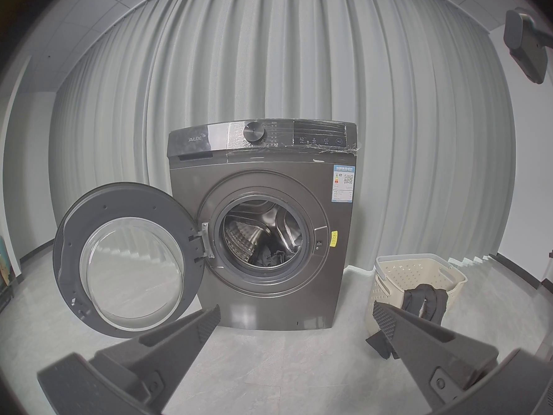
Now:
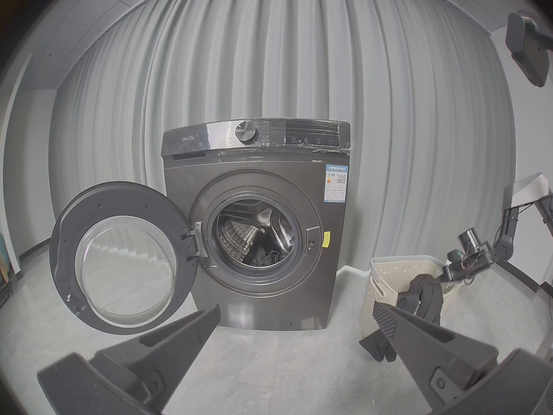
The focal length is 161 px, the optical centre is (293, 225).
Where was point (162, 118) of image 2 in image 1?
[164, 119]
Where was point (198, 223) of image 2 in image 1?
[205, 224]
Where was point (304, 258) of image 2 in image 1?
[311, 257]
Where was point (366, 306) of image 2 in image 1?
[371, 304]
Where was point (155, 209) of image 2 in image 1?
[162, 210]
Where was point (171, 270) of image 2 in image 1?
[179, 272]
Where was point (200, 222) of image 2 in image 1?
[206, 223]
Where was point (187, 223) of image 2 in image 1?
[194, 224]
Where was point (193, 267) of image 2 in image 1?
[200, 268]
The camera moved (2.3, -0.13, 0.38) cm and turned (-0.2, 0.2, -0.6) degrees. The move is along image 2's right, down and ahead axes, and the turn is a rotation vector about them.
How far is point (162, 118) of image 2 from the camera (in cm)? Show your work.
Match in image 1: (164, 119)
Lens distortion: too large to triangulate
Estimated depth ≈ 77.4 cm
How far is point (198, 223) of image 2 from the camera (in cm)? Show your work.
Match in image 1: (205, 224)
Lens distortion: too large to triangulate
Estimated depth ≈ 49.8 cm
